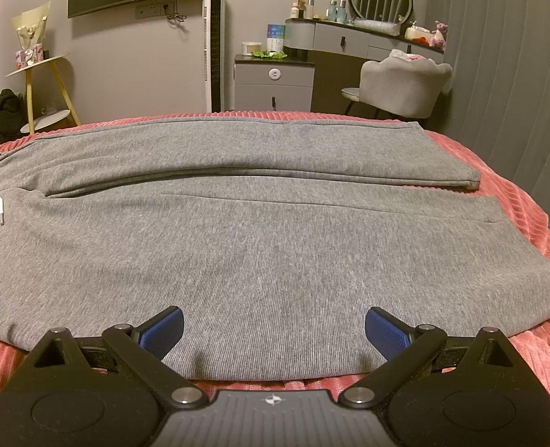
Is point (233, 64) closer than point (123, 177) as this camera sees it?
No

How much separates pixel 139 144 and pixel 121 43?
1.81 metres

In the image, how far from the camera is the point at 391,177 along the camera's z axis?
34.1cm

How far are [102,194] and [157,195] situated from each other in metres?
0.07

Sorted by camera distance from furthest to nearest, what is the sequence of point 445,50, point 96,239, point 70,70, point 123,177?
point 70,70, point 445,50, point 123,177, point 96,239

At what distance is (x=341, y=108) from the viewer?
5.099 ft

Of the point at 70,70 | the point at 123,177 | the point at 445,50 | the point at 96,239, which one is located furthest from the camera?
the point at 70,70

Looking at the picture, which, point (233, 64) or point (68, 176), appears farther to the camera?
point (233, 64)

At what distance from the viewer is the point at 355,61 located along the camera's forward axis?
1.36 m

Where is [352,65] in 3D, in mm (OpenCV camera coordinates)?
(413, -858, 1385)

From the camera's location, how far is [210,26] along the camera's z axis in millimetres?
1314

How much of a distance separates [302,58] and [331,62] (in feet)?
0.51

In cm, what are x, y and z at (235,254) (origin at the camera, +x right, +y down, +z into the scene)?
(-3.2, 2.5, 23.3)

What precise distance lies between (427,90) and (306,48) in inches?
25.08

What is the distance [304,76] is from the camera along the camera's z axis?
1.37 metres

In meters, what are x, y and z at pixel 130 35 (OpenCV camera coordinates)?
(-0.951, -1.267, 1.479)

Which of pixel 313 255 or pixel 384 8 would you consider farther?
pixel 384 8

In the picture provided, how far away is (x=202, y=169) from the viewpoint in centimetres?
31.9

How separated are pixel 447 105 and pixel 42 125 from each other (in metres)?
2.50

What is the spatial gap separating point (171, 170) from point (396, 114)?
1373 millimetres

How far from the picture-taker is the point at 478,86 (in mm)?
1065

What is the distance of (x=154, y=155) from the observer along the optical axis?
0.33 m

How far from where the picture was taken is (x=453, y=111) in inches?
50.67
